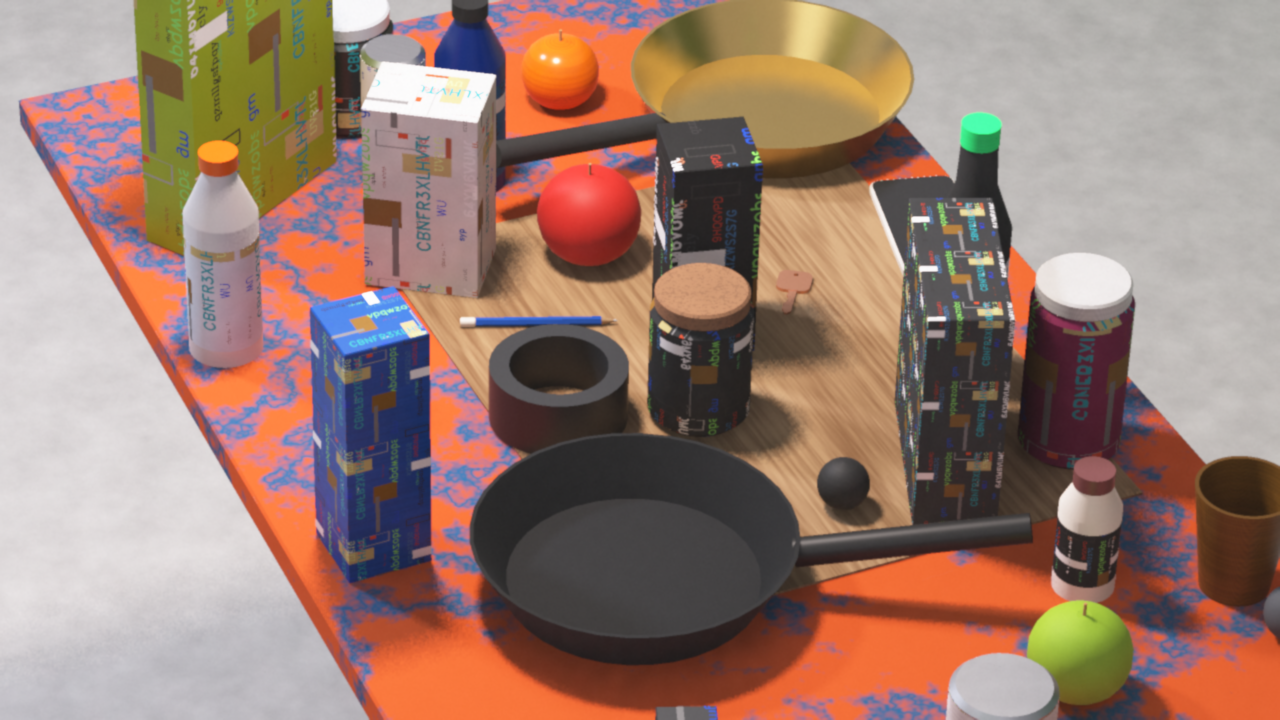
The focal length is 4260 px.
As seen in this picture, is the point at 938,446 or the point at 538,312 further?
the point at 538,312

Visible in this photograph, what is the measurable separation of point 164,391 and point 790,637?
6.019 ft

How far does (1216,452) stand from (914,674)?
69.05 inches

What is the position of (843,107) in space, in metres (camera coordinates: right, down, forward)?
(0.173, -0.215, 3.628)

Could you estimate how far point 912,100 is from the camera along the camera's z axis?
530.2cm

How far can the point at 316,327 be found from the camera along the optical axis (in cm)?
302.3

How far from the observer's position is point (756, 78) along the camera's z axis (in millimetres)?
3663

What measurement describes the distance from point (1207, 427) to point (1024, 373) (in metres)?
1.590

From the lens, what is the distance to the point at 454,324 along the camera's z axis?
336.4cm

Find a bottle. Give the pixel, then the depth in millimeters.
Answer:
(1088, 533), 3062 millimeters

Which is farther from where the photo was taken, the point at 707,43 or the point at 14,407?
the point at 14,407

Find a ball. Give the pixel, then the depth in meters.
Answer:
(843,483), 3.155 meters

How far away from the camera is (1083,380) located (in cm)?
317.2

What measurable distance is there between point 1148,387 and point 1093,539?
5.826ft

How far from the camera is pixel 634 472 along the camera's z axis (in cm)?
317.8

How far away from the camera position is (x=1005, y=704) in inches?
111.70

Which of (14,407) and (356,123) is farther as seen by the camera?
(14,407)

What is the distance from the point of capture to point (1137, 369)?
4848 millimetres

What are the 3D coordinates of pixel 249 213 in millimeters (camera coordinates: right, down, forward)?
(-298, -112, 3250)
